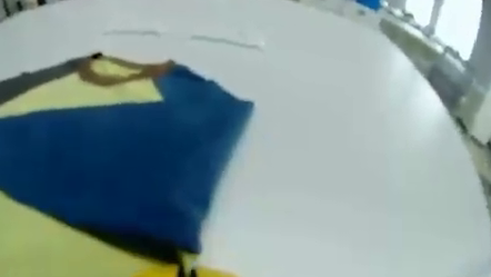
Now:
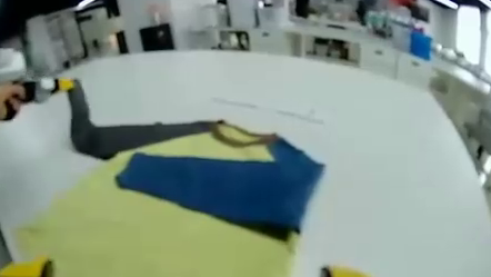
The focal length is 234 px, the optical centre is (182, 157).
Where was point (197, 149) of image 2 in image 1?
[55, 99]
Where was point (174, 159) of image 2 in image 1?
[20, 119]
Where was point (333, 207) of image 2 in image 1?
[279, 184]
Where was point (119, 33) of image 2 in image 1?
out of view
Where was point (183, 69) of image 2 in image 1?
[85, 9]
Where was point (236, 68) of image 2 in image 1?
[145, 0]
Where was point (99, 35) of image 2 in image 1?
out of view
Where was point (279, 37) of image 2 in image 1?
out of view
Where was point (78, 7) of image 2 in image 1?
out of view
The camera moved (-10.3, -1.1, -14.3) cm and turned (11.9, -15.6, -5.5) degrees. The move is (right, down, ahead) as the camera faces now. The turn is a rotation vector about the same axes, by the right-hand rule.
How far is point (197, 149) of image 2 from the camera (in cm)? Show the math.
Match in image 1: (55, 99)
Lens distortion: too large to triangulate
Depth by eye: about 42.5 cm
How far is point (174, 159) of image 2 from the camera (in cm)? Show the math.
Match in image 1: (20, 119)
Lens distortion: too large to triangulate
Depth by eye: about 40.9 cm
